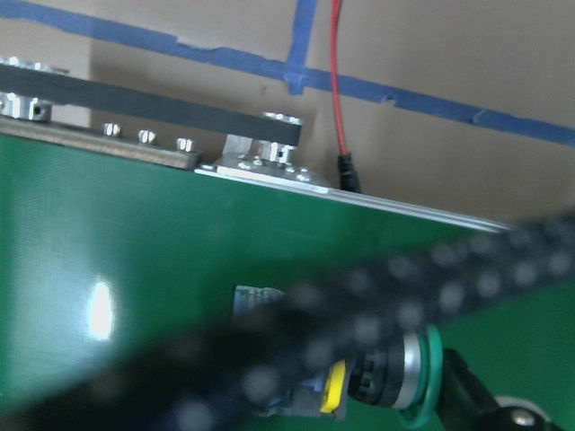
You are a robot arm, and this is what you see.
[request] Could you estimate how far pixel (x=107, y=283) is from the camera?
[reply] Close to 17 centimetres.
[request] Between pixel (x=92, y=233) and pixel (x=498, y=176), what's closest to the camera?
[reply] Pixel (x=92, y=233), by the look of it.
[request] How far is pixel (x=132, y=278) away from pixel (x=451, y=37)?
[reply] 20 centimetres
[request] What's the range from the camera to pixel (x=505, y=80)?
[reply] 23 centimetres.
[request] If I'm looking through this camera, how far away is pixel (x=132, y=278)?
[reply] 17 centimetres from the camera.
